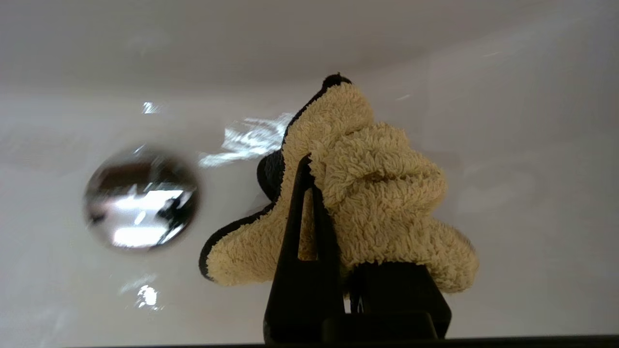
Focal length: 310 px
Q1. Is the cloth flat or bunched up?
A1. The cloth is bunched up.

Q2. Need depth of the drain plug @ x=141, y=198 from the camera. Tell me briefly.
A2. The depth at the drain plug @ x=141, y=198 is 21 cm.

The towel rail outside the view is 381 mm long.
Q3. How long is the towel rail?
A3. The towel rail is 381 mm long.

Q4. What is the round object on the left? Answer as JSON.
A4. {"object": "drain plug"}

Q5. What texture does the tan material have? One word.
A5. Fuzzy

